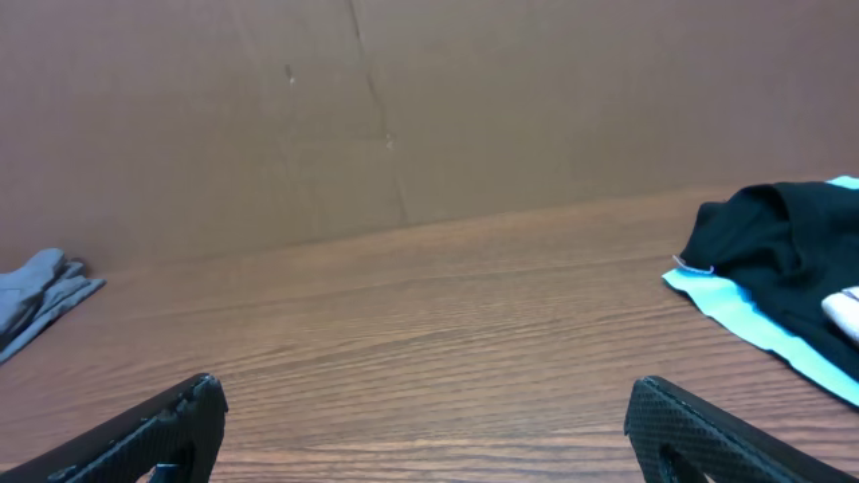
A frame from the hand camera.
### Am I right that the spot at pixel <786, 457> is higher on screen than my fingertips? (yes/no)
No

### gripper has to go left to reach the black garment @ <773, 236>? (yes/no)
No

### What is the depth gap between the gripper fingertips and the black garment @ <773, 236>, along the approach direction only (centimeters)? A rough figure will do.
Around 27 centimetres

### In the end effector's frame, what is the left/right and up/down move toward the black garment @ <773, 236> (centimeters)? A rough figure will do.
Right: 30 centimetres, then down: 8 centimetres

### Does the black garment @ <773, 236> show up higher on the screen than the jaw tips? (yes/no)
Yes

